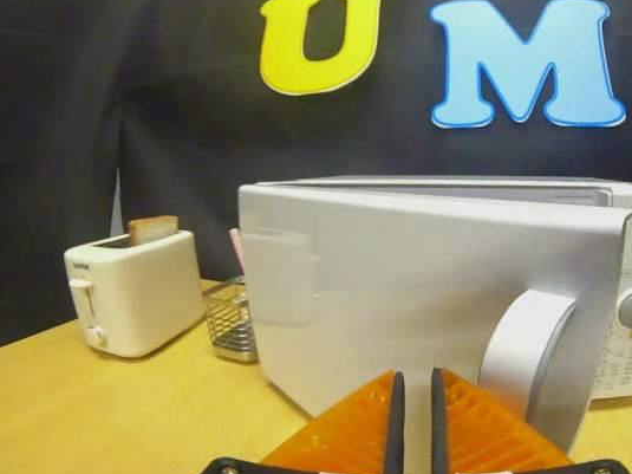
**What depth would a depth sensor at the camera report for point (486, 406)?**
10.7 centimeters.

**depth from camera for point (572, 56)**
48.3 centimeters.

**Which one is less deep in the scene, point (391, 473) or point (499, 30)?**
Point (391, 473).

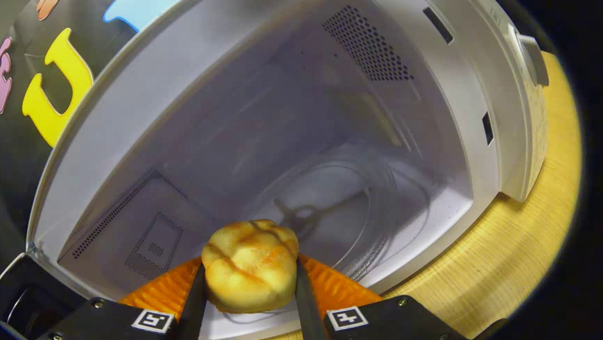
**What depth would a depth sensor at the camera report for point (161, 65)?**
6.4 centimeters.

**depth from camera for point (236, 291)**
9.6 centimeters.

